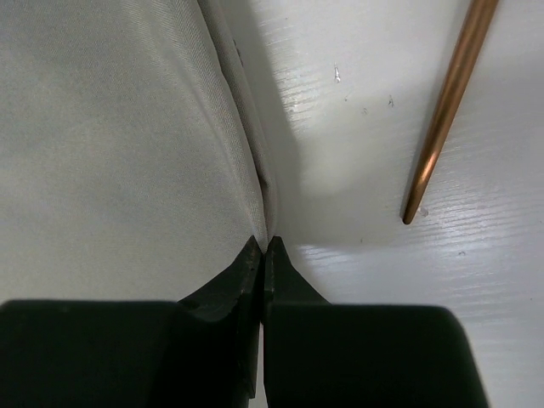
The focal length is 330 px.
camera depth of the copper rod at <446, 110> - 11.7 centimetres.
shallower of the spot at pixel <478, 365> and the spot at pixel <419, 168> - The spot at pixel <419, 168>.
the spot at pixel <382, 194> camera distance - 13.5 centimetres.
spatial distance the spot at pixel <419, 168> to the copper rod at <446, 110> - 2.3 centimetres.
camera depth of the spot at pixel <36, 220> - 17.4 centimetres.
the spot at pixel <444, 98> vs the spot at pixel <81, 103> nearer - The spot at pixel <444, 98>.
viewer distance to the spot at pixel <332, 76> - 12.3 centimetres.
